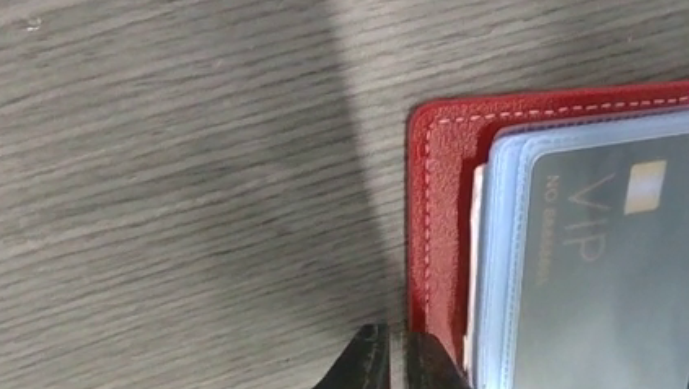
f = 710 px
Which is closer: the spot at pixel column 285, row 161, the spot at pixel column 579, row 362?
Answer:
The spot at pixel column 285, row 161
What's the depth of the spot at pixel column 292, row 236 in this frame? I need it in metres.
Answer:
0.137 m
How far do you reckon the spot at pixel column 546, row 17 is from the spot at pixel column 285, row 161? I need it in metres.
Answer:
0.055 m
